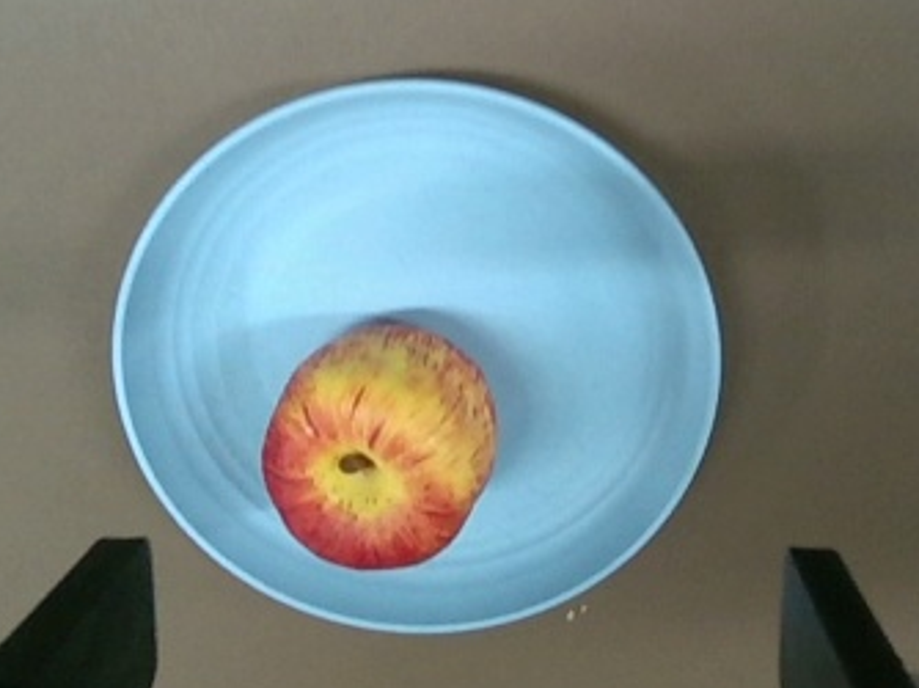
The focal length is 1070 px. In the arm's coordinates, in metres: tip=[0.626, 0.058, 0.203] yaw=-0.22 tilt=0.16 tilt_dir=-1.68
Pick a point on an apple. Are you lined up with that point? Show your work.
Apple: pixel (378, 455)
Going straight down, the gripper lands at: (494, 245)
Offset right in the image ~ -0.035 m
Offset up in the image ~ -0.048 m
Image right, in the arm's axes = (cos(yaw), sin(yaw)) = (cos(-0.22), sin(-0.22)) = (0.976, -0.218)
Image up, in the arm's axes = (-sin(yaw), cos(yaw)) = (0.218, 0.976)
Move = offset right * image right + offset up * image up = -0.035 * (0.976, -0.218) + (-0.048) * (0.218, 0.976) = (-0.045, -0.039) m
Target = tip + move = (0.626, 0.058) + (-0.045, -0.039) = (0.581, 0.019) m
Distance to move = sqrt((-0.045)**2 + (-0.039)**2) = 0.060 m
Lined up (within 0.02 m)? 0.060 >= 0.02, so no
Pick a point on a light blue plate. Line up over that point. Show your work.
Light blue plate: pixel (452, 207)
Going straight down, the gripper lands at: (494, 245)
Offset right in the image ~ -0.014 m
Offset up in the image ~ 0.013 m
Image right, in the arm's axes = (cos(yaw), sin(yaw)) = (cos(-0.22), sin(-0.22)) = (0.976, -0.218)
Image up, in the arm's axes = (-sin(yaw), cos(yaw)) = (0.218, 0.976)
Move = offset right * image right + offset up * image up = -0.014 * (0.976, -0.218) + 0.013 * (0.218, 0.976) = (-0.011, 0.016) m
Target = tip + move = (0.626, 0.058) + (-0.011, 0.016) = (0.615, 0.074) m
Distance to move = sqrt((-0.011)**2 + 0.016**2) = 0.019 m
Lined up already (within 0.02 m)? 0.019 < 0.02, so yes
